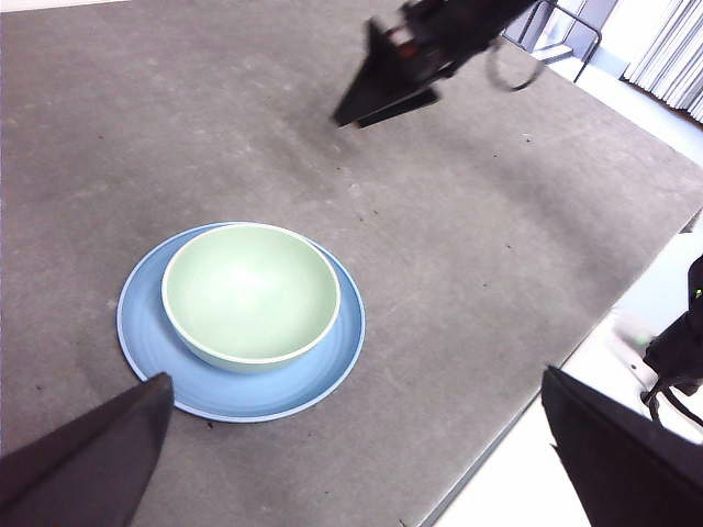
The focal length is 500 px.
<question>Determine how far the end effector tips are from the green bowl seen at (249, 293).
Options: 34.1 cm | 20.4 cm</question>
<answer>34.1 cm</answer>
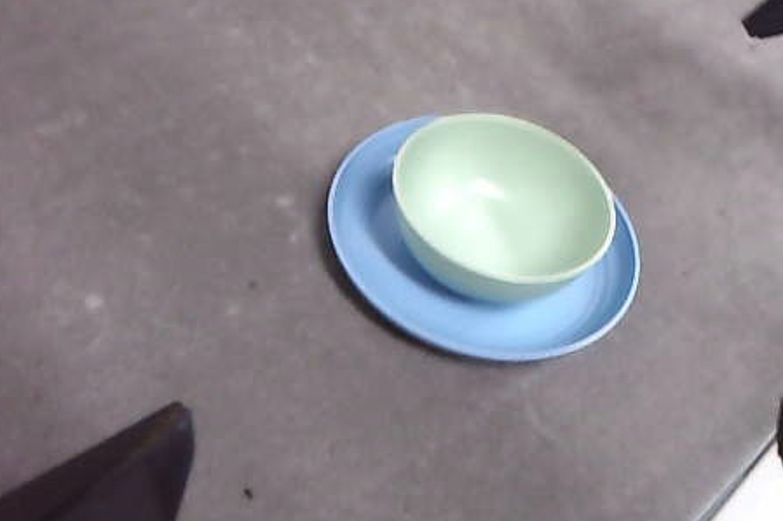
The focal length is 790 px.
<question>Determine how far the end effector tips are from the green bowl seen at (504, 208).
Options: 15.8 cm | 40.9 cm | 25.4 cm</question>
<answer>40.9 cm</answer>
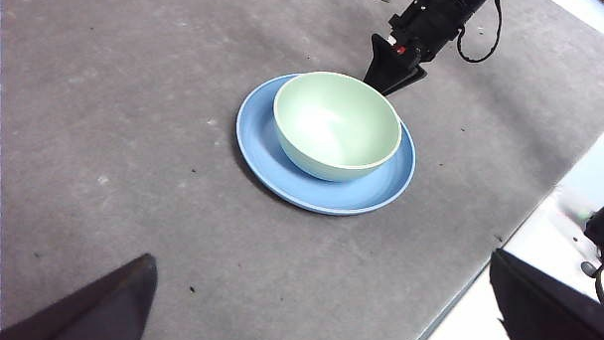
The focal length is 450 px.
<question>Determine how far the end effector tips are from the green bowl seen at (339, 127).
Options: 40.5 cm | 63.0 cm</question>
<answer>40.5 cm</answer>
